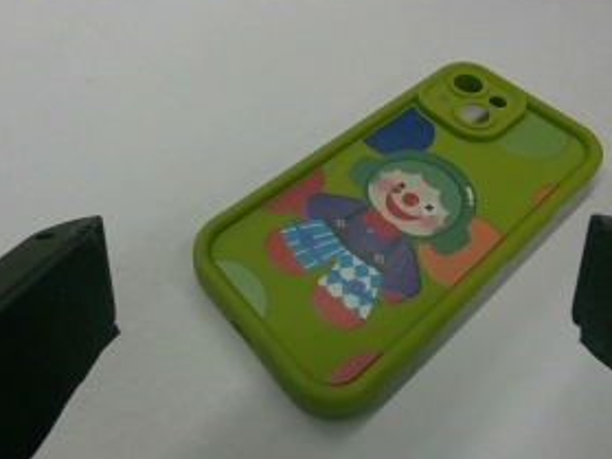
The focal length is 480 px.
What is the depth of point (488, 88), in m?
0.205
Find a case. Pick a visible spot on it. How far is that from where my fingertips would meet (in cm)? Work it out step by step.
Where the fingertips would meet: pixel (347, 225), depth ≈ 11.2 cm
Case: pixel (400, 231), depth ≈ 16.6 cm
Forward = object depth − fingertip depth = 16.6 − 11.2 = 5.4 cm
Right of the fingertips ≈ 2.3 cm
Down from the fingertips ≈ 0.5 cm
Straight-line distance = √(forward² + right² + down²) = √(5.4² + 2.3² + 0.5²) = 5.9 cm
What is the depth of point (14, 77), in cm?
22.3
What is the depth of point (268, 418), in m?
0.134
